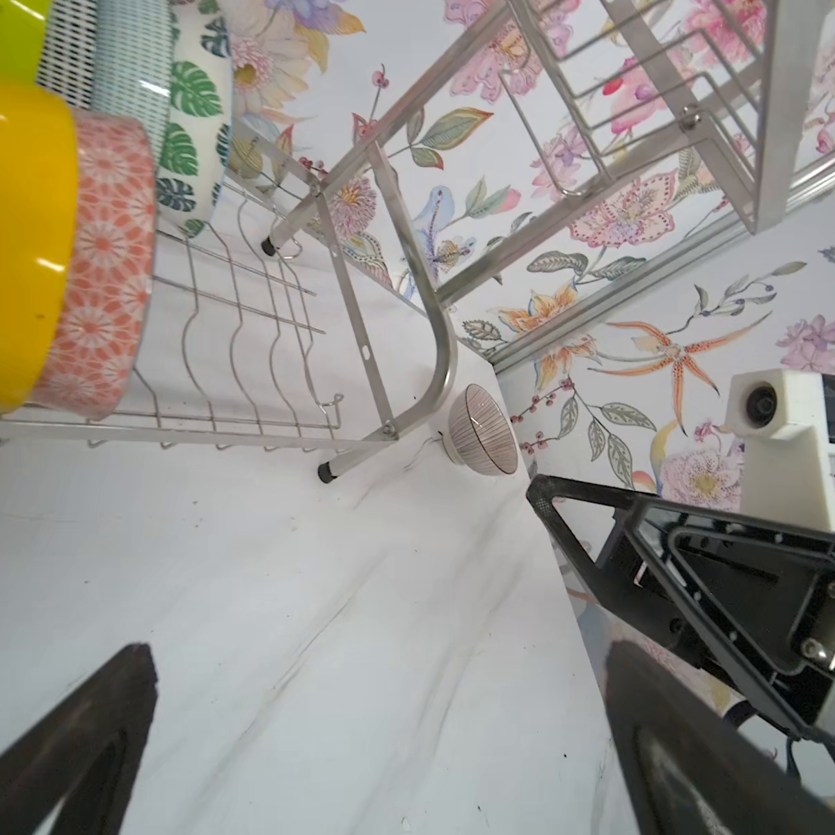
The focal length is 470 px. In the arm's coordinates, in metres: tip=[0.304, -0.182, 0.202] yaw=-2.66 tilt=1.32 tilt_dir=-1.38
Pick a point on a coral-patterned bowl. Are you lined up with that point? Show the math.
Coral-patterned bowl: pixel (98, 335)
Going straight down, the gripper lands at: (24, 770)
Error right in the image ≈ -0.063 m (measured in the arm's xy plane; from this camera angle, the point appears right of the landing spot)
Error up in the image ≈ 0.097 m
Image right, in the arm's axes = (cos(yaw), sin(yaw)) = (cos(-2.66), sin(-2.66)) = (-0.886, -0.463)
Image up, in the arm's axes = (-sin(yaw), cos(yaw)) = (0.463, -0.886)
Move = error right × image right + error up × image up = -0.063 × (-0.886, -0.463) + 0.097 × (0.463, -0.886) = (0.101, -0.057) m
Target = tip + move = (0.304, -0.182) + (0.101, -0.057) = (0.405, -0.239) m
Distance to move = √(0.101² + (-0.057)²) = 0.116 m
Lined up (within 0.02 m)? 0.116 ≥ 0.02, so no
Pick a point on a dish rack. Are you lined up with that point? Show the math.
Dish rack: pixel (298, 415)
Going straight down, the gripper lands at: (24, 770)
Error right in the image ≈ 0.107 m
Error up in the image ≈ 0.242 m
Image right, in the arm's axes = (cos(yaw), sin(yaw)) = (cos(-2.66), sin(-2.66)) = (-0.886, -0.463)
Image up, in the arm's axes = (-sin(yaw), cos(yaw)) = (0.463, -0.886)
Move = error right × image right + error up × image up = 0.107 × (-0.886, -0.463) + 0.242 × (0.463, -0.886) = (0.017, -0.264) m
Target = tip + move = (0.304, -0.182) + (0.017, -0.264) = (0.321, -0.446) m
Distance to move = √(0.017² + (-0.264)²) = 0.265 m
Lined up (within 0.02 m)? 0.265 ≥ 0.02, so no
